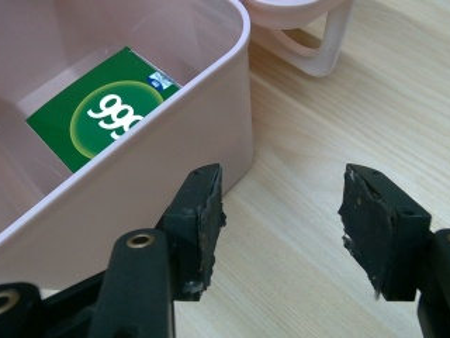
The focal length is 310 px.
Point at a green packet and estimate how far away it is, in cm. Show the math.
Location: (94, 110)
Edges: (50, 145), (151, 66)
Span in pixels = √((151 - 50)² + (145 - 66)²) = 128 px
Real span ≈ 7.2 cm
Depth = focal length · real span / span in pixels = 310 · 7.2 / 128 = 17.4 cm
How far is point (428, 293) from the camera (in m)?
0.069
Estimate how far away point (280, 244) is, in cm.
21.5
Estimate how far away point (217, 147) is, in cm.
17.0
